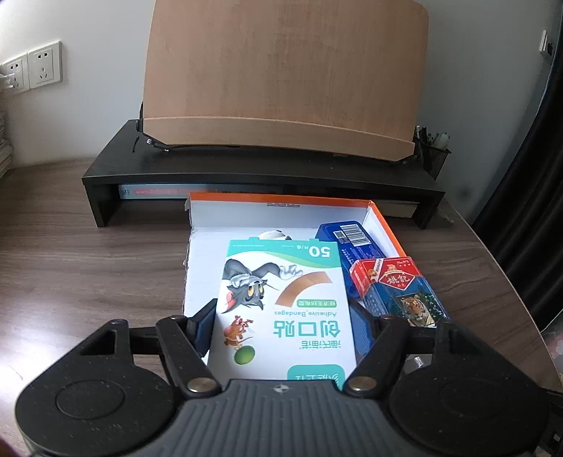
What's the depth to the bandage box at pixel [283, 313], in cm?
I'd say 12.7 centimeters.

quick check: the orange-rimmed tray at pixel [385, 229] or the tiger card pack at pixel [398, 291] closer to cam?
The tiger card pack is the nearer one.

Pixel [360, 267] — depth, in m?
Pixel [360, 267] sits about 0.212 meters away.

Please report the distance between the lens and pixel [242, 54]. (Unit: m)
The camera is 0.285 meters from pixel [242, 54].

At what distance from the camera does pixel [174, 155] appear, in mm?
The camera is 306 millimeters from pixel [174, 155].

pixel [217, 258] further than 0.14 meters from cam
Yes

